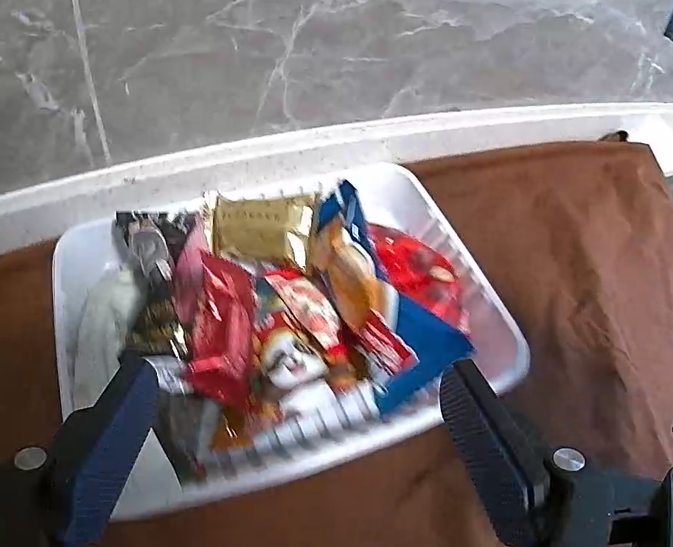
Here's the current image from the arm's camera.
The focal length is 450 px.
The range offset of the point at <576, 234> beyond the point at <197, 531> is 0.19 m.
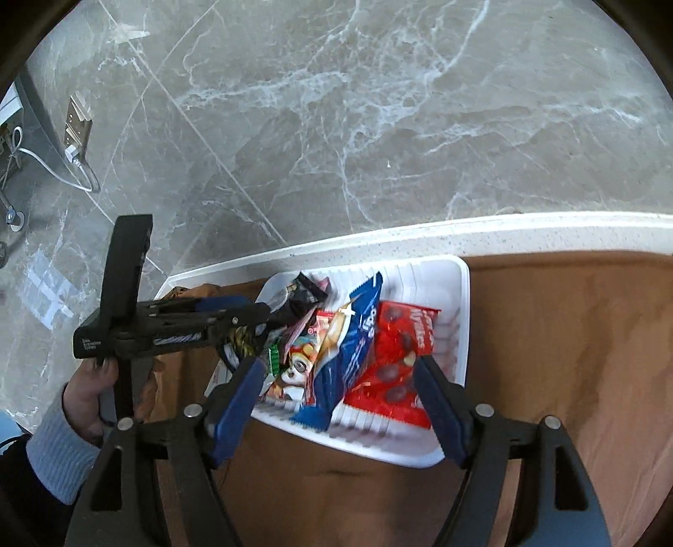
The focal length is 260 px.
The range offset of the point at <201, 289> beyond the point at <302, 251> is 0.17 m.
